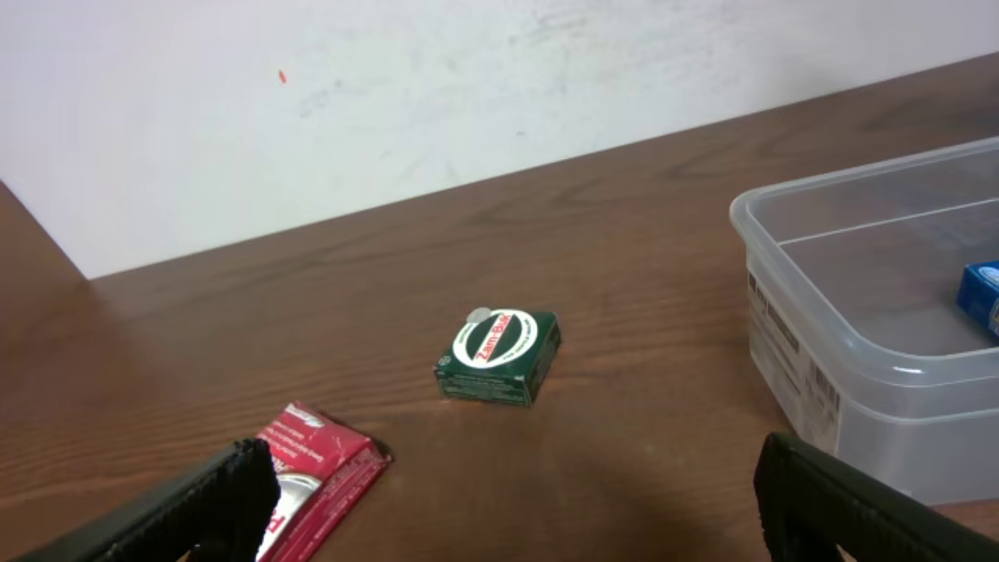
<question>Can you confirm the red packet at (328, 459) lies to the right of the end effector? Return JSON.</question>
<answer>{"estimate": false}</answer>
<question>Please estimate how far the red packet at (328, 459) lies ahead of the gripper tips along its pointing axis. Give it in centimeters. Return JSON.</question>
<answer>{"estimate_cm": 12.9}</answer>
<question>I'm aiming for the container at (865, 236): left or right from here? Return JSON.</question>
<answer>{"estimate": "right"}</answer>
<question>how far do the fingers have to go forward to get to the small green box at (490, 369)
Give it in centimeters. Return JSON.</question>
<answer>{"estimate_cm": 18.3}</answer>
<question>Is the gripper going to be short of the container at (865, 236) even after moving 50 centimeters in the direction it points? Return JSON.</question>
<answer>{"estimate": false}</answer>
